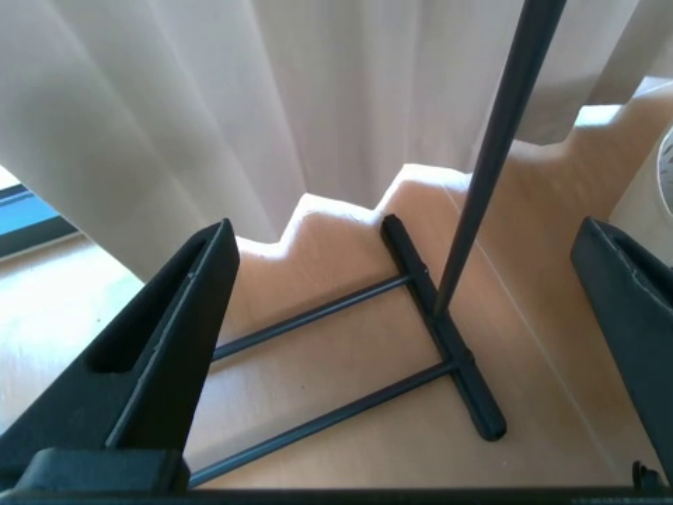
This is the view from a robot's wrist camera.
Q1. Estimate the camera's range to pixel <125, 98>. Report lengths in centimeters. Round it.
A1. ~52 centimeters

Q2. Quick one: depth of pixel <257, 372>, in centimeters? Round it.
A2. ~72 centimeters

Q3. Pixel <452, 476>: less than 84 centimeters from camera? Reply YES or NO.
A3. YES

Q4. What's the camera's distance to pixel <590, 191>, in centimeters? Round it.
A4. ~82 centimeters

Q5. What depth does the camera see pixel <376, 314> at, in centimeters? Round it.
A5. ~74 centimeters

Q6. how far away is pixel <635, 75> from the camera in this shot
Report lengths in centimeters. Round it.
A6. ~80 centimeters

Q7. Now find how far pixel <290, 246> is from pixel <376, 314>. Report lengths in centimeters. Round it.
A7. ~20 centimeters

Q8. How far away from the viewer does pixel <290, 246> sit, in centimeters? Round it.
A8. ~83 centimeters

